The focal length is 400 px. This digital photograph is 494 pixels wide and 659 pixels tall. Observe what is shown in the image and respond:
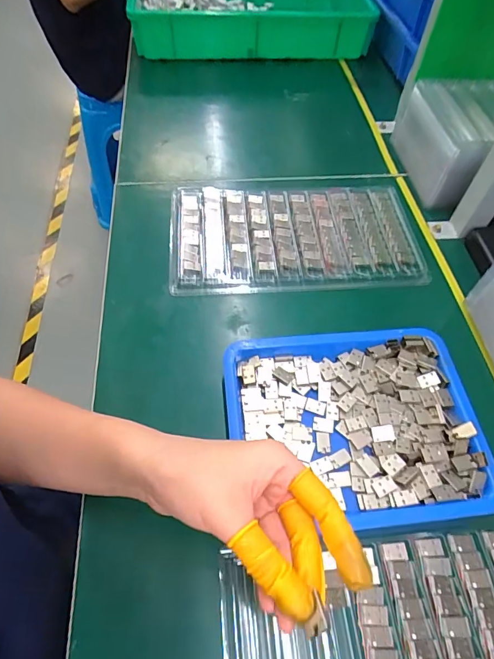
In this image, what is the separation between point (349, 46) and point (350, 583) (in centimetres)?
85.5

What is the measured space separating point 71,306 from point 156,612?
1.293 m

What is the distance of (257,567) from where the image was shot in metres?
0.200

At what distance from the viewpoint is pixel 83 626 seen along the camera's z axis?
0.273m

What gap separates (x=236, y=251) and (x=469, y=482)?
1.079 ft

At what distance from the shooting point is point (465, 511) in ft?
0.985

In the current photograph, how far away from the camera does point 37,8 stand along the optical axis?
1.118 metres

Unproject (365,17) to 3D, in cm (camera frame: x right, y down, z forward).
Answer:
(20.0, -52.5, 68.6)

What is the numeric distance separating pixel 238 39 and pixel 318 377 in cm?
63.2

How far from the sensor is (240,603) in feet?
0.957

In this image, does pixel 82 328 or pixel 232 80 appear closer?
pixel 232 80

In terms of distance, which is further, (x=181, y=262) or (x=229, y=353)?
(x=181, y=262)

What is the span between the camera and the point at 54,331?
4.598ft

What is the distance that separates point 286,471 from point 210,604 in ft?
0.561

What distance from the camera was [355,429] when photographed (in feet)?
1.152

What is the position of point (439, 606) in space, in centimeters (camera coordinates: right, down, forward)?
(13.9, 20.0, 28.0)

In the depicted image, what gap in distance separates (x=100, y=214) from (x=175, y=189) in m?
1.226

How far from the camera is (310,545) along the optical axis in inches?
8.74

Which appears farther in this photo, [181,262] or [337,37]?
[337,37]

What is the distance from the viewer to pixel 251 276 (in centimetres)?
45.2

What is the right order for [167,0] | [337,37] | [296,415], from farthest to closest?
[167,0] → [337,37] → [296,415]

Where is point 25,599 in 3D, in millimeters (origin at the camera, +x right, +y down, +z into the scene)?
(-139, 169, 248)

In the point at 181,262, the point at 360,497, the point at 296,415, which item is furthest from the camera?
the point at 181,262
